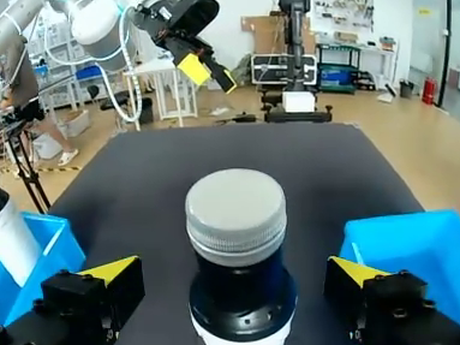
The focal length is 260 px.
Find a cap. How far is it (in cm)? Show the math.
Position in the image: (237, 204)
Edges: (186, 218), (286, 218)
Apparent size = 286 - 186 = 100 px
Physical size ≈ 3.8 cm
Distance = focal length · physical size / apparent size = 260 · 3.8 / 100 = 9.9 cm
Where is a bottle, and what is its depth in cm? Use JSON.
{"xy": [242, 289], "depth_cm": 10.3}
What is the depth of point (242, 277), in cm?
9.8
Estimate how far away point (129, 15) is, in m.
0.342
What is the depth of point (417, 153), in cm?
202.7
